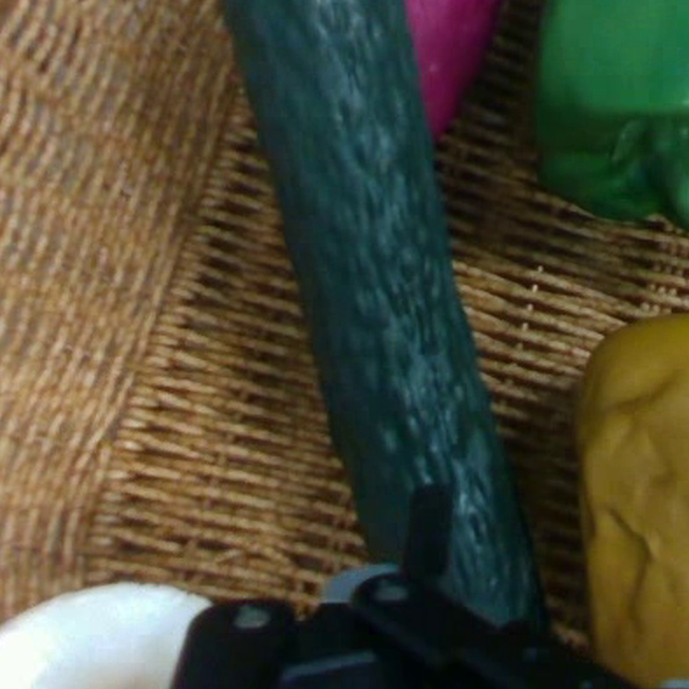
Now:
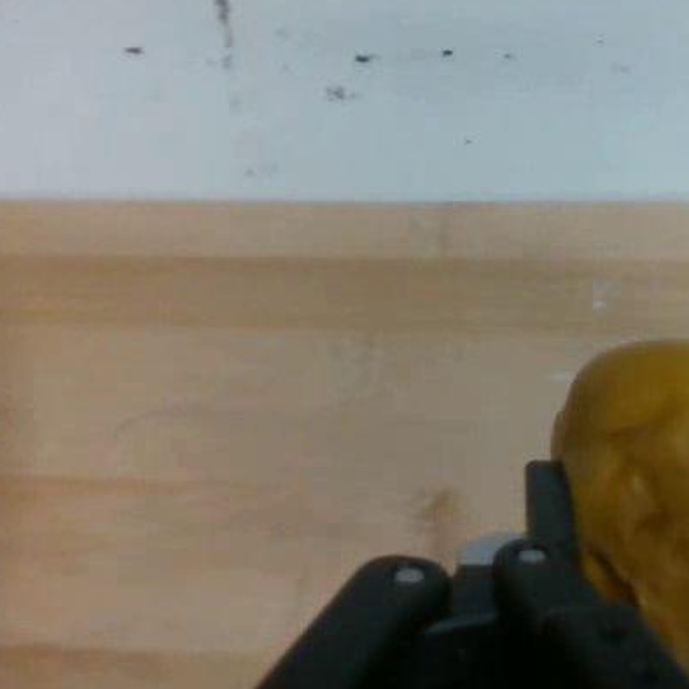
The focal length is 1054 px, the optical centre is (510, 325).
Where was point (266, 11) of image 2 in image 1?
out of view
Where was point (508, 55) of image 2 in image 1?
out of view
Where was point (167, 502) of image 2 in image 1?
out of view
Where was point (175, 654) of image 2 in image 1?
out of view
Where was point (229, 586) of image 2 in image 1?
out of view
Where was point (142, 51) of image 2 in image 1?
out of view
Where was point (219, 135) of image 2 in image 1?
out of view
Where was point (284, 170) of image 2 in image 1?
out of view
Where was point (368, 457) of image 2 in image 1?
out of view
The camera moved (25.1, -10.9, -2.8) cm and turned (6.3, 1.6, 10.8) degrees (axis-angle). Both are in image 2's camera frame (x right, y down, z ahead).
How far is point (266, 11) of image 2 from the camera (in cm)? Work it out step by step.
In image 1: out of view, so can't triangulate
Depth by eye ≈ 36.6 cm
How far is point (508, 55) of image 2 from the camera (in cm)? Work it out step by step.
In image 1: out of view, so can't triangulate
Depth by eye ≈ 35.2 cm
